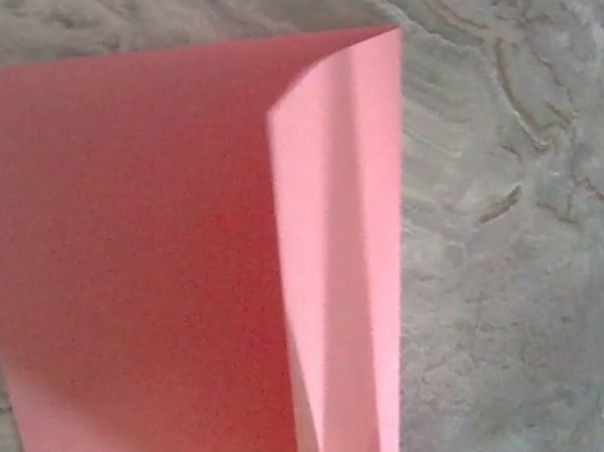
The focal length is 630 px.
Input: If I drew a straight line from the sheet at pixel (123,267) to the surface at (24,177), how long would it be?
Output: 2.0 centimeters
Input: camera to the sheet at pixel (123,267) distance pls
Output: 10.0 centimeters
Input: What's the distance from my viewpoint to the surface at (459,78)?
Output: 16.3 centimeters
